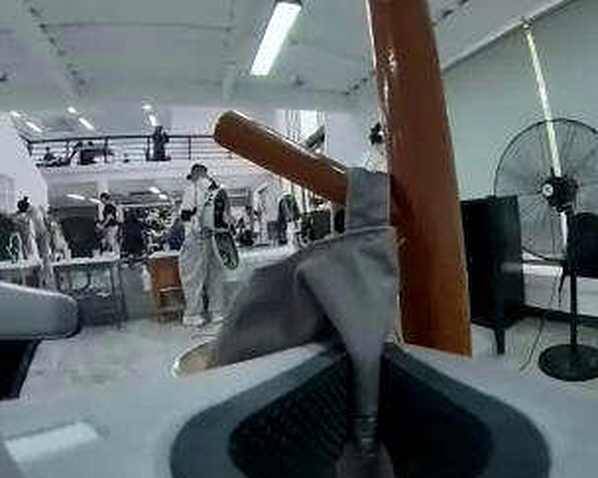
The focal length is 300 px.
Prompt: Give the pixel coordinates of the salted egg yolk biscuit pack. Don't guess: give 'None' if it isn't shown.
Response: None

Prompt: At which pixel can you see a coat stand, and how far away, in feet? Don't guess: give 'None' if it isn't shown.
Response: column 419, row 95, 0.4ft

